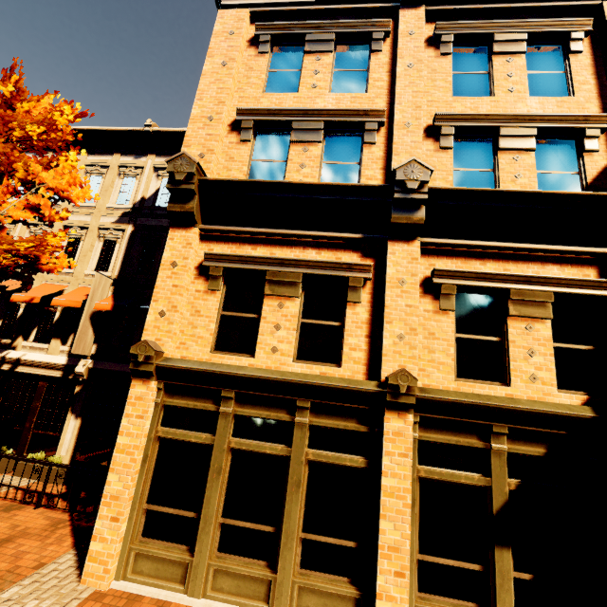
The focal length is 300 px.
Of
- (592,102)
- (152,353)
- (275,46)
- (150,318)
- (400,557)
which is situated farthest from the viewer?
(275,46)

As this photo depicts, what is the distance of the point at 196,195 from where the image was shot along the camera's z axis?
693 cm

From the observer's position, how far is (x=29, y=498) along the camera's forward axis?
7.82 metres

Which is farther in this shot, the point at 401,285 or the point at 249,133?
the point at 249,133

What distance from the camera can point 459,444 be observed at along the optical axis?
545 cm

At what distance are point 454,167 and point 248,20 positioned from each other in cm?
741

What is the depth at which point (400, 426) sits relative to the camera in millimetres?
5438

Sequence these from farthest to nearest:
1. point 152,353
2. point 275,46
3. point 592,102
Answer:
1. point 275,46
2. point 592,102
3. point 152,353

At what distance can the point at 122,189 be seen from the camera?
13.0 metres

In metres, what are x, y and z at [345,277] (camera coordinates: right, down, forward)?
(0.91, -0.56, 6.51)

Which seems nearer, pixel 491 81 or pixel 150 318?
pixel 150 318

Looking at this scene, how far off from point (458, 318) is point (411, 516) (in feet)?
12.4

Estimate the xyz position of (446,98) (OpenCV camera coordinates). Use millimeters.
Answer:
(3605, -5185, 7664)

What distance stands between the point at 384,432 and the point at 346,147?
6.58 metres

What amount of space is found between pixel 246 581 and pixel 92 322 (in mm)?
9396

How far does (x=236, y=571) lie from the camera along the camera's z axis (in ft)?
17.3

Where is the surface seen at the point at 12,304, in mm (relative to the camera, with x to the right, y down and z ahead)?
(-11486, 56, 11992)

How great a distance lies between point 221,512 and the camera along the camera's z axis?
18.4ft

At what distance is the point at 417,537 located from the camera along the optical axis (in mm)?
5207

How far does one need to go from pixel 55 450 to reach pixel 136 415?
287 inches

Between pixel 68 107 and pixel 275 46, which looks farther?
pixel 275 46

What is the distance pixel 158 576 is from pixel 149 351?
3971mm

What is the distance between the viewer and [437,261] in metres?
6.54
